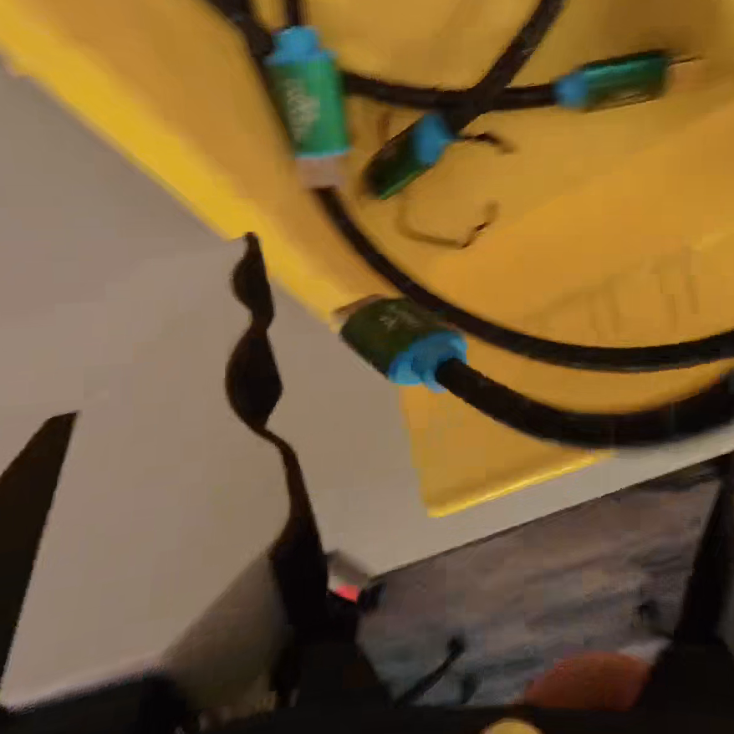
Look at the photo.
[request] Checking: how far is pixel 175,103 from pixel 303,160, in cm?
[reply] 3.5cm
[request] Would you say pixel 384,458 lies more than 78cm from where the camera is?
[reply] no
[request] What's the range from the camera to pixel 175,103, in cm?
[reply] 18.0cm
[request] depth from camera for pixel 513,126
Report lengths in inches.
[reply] 8.2in
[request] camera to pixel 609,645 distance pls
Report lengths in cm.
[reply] 239.3cm
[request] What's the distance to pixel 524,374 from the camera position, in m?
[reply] 0.192m
